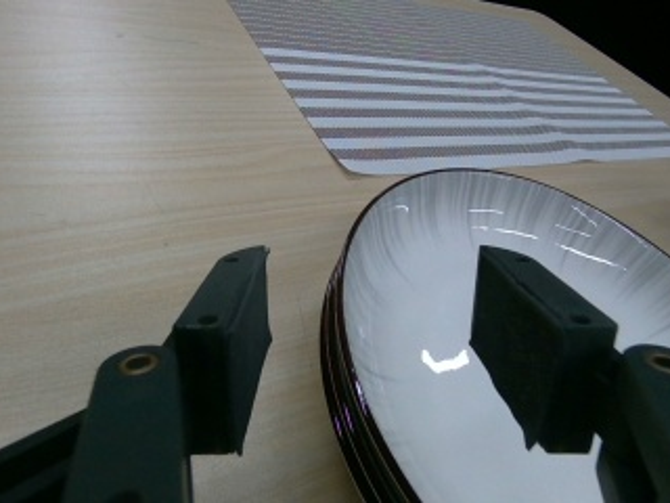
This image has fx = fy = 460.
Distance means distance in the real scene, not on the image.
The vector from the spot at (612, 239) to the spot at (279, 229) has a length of 0.16 m.
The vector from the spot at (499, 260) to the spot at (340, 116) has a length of 0.23 m.
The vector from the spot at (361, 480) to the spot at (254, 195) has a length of 0.16 m.
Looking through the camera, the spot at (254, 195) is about 0.23 m away.
